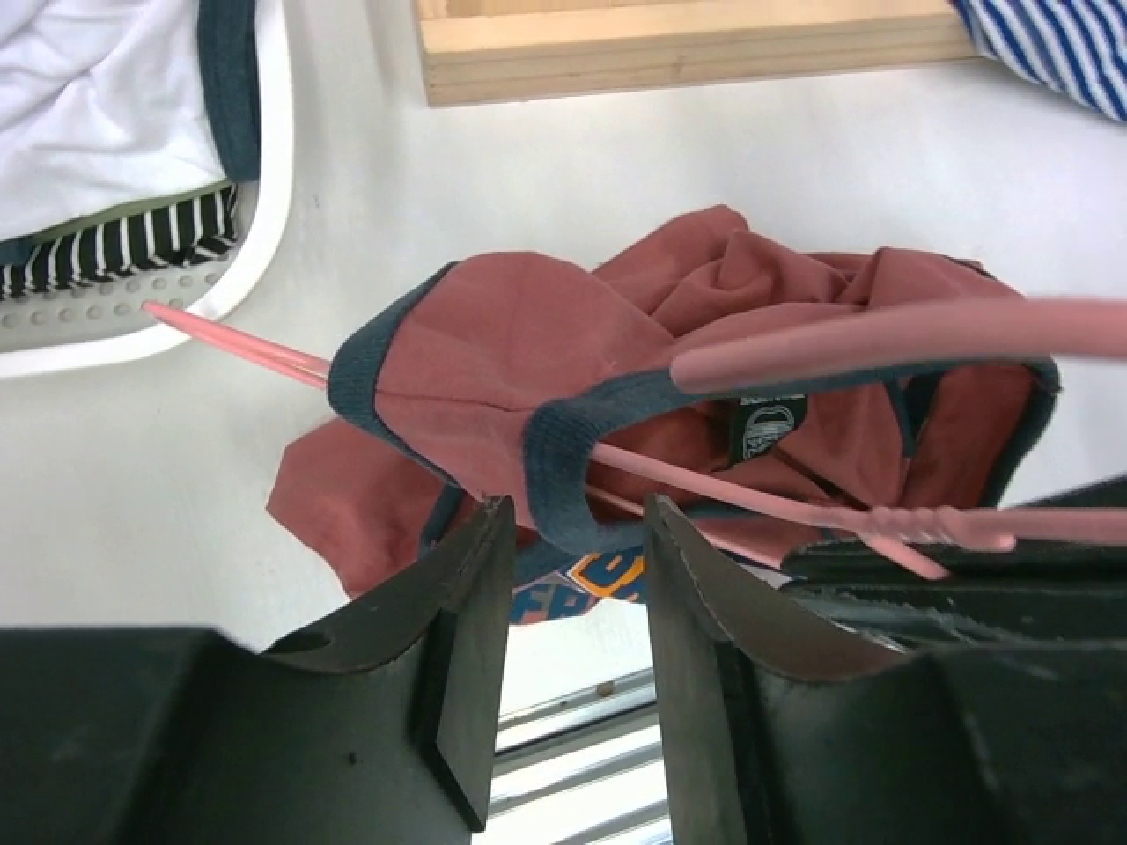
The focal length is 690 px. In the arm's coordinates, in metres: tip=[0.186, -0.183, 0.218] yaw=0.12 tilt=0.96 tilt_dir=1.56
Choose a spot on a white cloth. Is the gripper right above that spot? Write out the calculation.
White cloth: pixel (103, 118)
Going straight down, the gripper lands at: (561, 507)
Offset right in the image: about -0.159 m
Offset up in the image: about 0.141 m
Image right, in the arm's axes = (cos(yaw), sin(yaw)) = (cos(0.12), sin(0.12)) = (0.993, 0.120)
Image up, in the arm's axes = (-sin(yaw), cos(yaw)) = (-0.120, 0.993)
Move = offset right * image right + offset up * image up = -0.159 * (0.993, 0.120) + 0.141 * (-0.120, 0.993) = (-0.175, 0.121) m
Goal = tip + move = (0.186, -0.183) + (-0.175, 0.121) = (0.011, -0.062) m
Length of the move = sqrt((-0.175)^2 + 0.121^2) = 0.213 m
Lined up (within 0.02 m)? 0.213 >= 0.02, so no
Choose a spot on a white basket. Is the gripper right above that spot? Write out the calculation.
White basket: pixel (92, 326)
Going straight down, the gripper lands at: (561, 507)
Offset right in the image: about -0.197 m
Offset up in the image: about 0.078 m
Image right, in the arm's axes = (cos(yaw), sin(yaw)) = (cos(0.12), sin(0.12)) = (0.993, 0.120)
Image up, in the arm's axes = (-sin(yaw), cos(yaw)) = (-0.120, 0.993)
Move = offset right * image right + offset up * image up = -0.197 * (0.993, 0.120) + 0.078 * (-0.120, 0.993) = (-0.205, 0.054) m
Goal = tip + move = (0.186, -0.183) + (-0.205, 0.054) = (-0.019, -0.129) m
Length of the move = sqrt((-0.205)^2 + 0.054^2) = 0.212 m
Lined up (within 0.02 m)? 0.212 >= 0.02, so no
